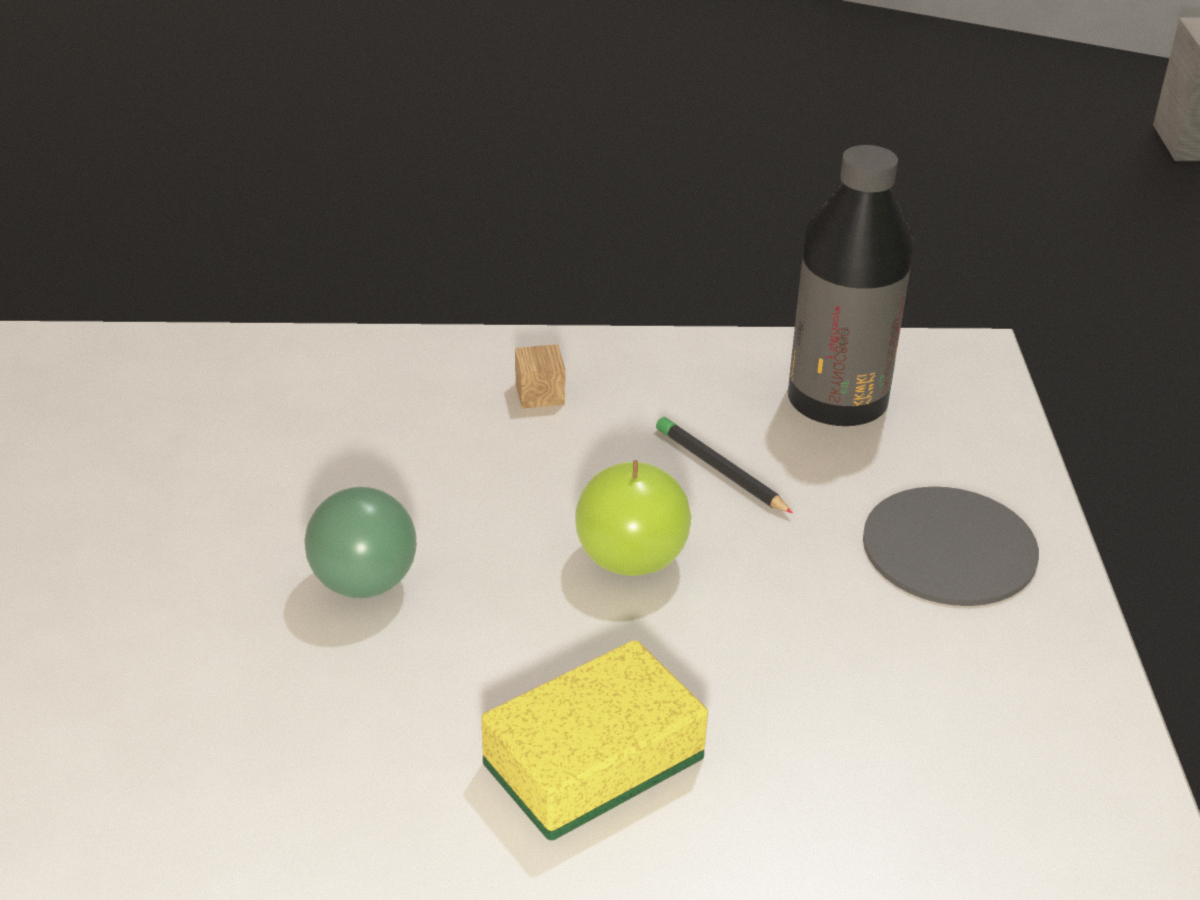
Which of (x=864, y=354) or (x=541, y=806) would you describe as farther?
(x=864, y=354)

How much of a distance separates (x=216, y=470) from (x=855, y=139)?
2073 millimetres

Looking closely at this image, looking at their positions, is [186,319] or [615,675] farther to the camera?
[186,319]

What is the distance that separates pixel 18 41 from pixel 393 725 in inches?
103.41

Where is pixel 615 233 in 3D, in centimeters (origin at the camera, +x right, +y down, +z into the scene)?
(2.4, -33.3, 256.7)

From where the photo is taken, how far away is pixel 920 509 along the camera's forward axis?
3.020 ft

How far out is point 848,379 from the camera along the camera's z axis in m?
0.966

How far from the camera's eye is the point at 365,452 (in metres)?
0.956

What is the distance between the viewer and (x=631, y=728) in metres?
0.747

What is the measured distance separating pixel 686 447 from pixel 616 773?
26.8 centimetres

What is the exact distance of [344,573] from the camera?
82.7 centimetres

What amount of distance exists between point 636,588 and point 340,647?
6.13 inches

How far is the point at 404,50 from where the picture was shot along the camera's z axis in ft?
10.084

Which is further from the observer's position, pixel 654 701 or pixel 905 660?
pixel 905 660

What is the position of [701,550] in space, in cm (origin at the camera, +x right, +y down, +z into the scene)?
(5.4, 5.4, 89.5)

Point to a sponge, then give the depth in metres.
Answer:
(593, 738), 0.742 metres

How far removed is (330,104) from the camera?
9.491 feet

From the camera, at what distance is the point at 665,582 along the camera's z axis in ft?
2.869

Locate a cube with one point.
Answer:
(540, 376)
